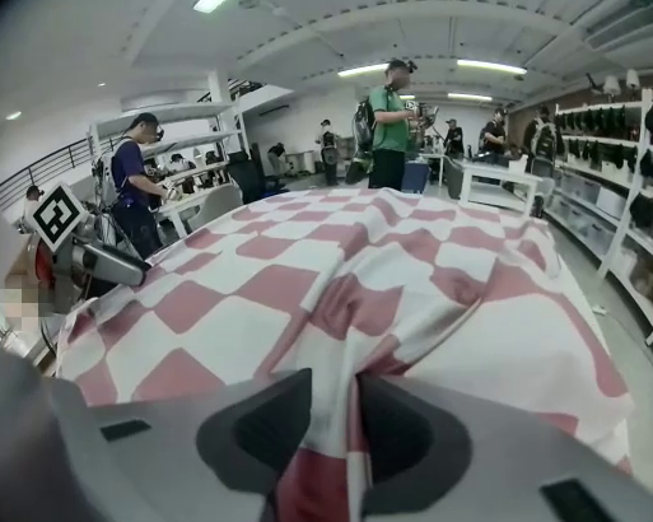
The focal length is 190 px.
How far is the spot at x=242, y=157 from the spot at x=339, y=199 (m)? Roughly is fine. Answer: I'd say 2.72 m.
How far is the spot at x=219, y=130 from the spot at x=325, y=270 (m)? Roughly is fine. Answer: I'd say 3.89 m.
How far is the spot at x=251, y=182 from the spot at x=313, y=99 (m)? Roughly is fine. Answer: I'd say 4.35 m.
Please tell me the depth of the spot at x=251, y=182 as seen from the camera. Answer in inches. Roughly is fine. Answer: Estimated at 101 in.
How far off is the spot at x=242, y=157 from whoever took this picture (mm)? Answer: Around 2459 mm.
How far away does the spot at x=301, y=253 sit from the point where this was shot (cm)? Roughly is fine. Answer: Maybe 21 cm.
